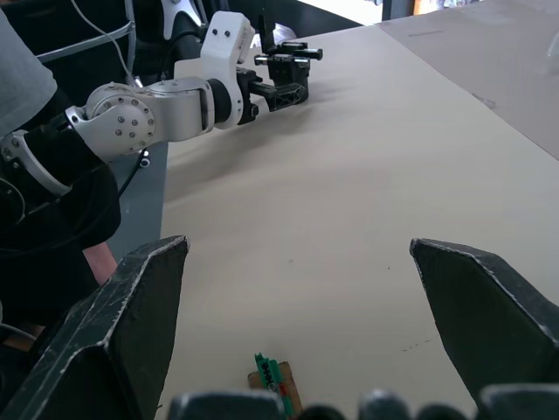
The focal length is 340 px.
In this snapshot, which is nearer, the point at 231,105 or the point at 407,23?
the point at 231,105

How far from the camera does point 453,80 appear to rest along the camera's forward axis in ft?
1.48

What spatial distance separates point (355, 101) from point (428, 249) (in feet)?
1.25

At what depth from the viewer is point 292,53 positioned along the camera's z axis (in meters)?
0.43

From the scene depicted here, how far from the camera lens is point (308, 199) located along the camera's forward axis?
32.2cm

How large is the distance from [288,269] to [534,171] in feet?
0.80

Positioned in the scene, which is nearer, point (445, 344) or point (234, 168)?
point (445, 344)

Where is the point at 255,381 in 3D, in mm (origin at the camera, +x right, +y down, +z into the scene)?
(-15, 107, 210)

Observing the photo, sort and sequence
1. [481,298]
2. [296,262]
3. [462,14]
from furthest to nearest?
[462,14], [296,262], [481,298]

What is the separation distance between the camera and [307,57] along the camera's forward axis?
43.1cm

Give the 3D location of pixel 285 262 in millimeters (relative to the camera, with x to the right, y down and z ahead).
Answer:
(5, 44, 274)

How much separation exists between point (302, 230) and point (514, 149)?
0.756 feet

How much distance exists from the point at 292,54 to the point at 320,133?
0.11 metres

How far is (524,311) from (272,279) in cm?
21.1

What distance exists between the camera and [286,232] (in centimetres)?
29.8

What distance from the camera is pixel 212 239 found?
1.002ft

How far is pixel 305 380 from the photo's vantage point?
8.17 inches

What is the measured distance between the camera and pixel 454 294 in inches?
3.26

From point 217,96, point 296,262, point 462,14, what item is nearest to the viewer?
point 296,262

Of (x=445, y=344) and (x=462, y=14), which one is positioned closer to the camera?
(x=445, y=344)

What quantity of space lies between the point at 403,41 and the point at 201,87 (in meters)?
0.40

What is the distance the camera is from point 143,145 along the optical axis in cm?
32.7

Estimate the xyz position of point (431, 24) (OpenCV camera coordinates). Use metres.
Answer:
(0.274, -0.328, 0.606)
